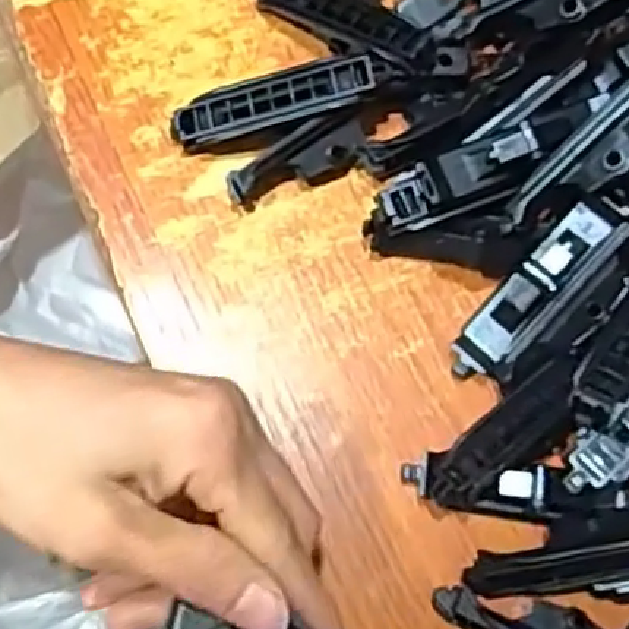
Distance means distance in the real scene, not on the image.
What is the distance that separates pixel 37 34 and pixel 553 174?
8.04 inches

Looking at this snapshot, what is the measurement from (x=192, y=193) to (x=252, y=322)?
0.055m

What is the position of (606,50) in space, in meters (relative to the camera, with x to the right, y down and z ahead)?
(0.105, -0.096, 0.334)

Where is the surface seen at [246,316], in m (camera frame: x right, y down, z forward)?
(-0.025, 0.000, 0.338)

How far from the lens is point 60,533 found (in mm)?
235

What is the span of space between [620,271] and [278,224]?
12.4 centimetres

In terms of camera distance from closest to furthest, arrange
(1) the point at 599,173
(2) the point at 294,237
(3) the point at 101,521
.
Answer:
(3) the point at 101,521, (1) the point at 599,173, (2) the point at 294,237

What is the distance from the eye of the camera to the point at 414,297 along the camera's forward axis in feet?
1.126

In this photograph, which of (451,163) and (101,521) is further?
(451,163)

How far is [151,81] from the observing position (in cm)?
35.7

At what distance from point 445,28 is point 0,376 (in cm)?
21.0

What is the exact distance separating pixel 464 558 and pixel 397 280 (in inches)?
3.90

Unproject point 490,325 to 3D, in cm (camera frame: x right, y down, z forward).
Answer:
(6.2, 0.3, 33.0)

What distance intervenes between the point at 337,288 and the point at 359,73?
7.9 cm

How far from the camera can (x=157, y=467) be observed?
0.783 ft

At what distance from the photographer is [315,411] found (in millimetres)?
331

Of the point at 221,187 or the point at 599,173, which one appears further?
the point at 221,187

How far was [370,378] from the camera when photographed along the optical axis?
33.5 centimetres

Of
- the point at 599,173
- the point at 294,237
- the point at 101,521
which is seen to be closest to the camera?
the point at 101,521

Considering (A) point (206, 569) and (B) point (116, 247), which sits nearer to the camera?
(A) point (206, 569)

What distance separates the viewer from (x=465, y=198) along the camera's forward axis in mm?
323

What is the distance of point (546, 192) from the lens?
321 millimetres

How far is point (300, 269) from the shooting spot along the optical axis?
34.3cm
